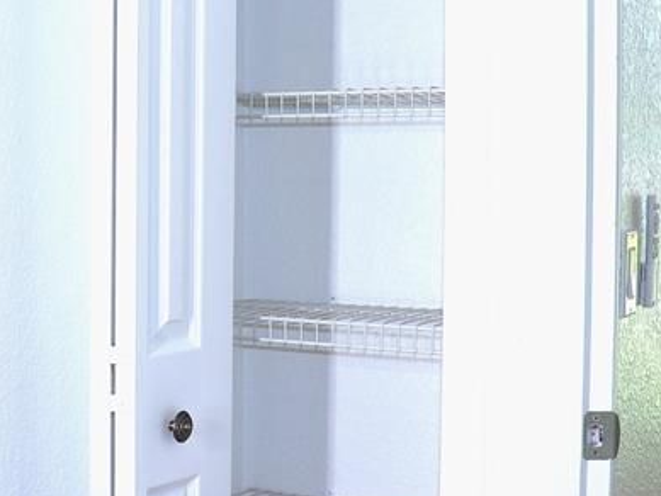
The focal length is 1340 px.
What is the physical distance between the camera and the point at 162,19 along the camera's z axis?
1.99 metres

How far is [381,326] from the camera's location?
2.30 metres

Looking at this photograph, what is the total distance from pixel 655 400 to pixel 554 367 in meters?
0.47

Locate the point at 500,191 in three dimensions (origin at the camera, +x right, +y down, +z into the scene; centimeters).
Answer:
(20, -7, 168)

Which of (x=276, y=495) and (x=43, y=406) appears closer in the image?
(x=43, y=406)

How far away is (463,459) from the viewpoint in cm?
171

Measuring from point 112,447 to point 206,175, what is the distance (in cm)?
45

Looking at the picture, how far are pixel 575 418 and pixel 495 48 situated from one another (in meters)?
0.47

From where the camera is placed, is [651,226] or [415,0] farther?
[415,0]

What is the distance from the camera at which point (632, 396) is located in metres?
1.94

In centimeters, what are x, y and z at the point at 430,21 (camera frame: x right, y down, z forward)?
(18, -41, 245)

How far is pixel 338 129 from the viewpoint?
2504mm

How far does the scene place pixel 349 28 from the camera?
98.6 inches

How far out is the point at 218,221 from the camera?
2150 mm

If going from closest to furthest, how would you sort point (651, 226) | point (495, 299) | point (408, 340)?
point (495, 299) → point (651, 226) → point (408, 340)

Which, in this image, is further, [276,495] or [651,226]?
[276,495]

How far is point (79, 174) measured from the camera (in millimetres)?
2035

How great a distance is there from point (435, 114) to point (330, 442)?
0.64 metres

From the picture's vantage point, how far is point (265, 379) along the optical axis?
2.57m

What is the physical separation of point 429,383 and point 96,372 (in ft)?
2.35

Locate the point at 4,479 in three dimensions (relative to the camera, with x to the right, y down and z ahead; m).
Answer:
(-0.47, 0.34, 1.90)

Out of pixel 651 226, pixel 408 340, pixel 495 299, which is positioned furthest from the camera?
pixel 408 340

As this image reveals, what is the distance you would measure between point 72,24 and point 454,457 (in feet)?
2.84
